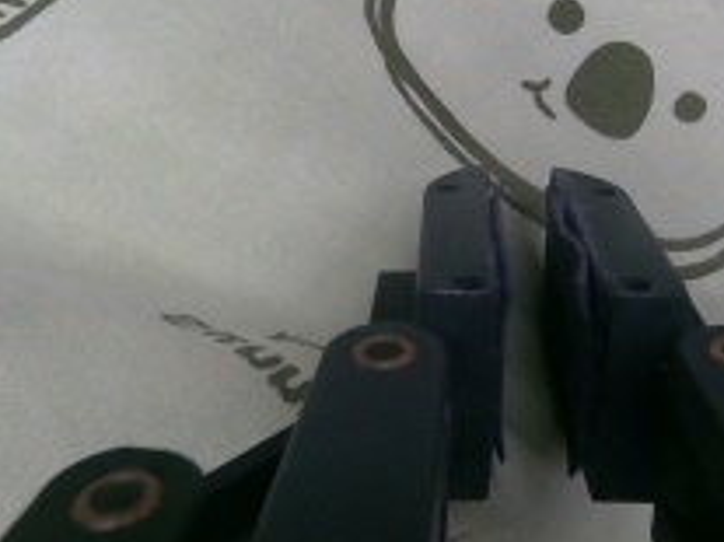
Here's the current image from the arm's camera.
**Question:** Is it the case that the point at (x=508, y=127) lies farther from the camera than the point at (x=491, y=358)? (yes/no)
**Answer:** Yes.

**Question:** I'm wondering how far the point at (x=508, y=127) is from the point at (x=403, y=305). Tell me briefly.
**Answer:** About 3.7 cm.

**Question:** Compare the point at (x=659, y=319) with the point at (x=285, y=85): which one is closer to the camera? Tell me briefly.
**Answer:** The point at (x=659, y=319) is in front.

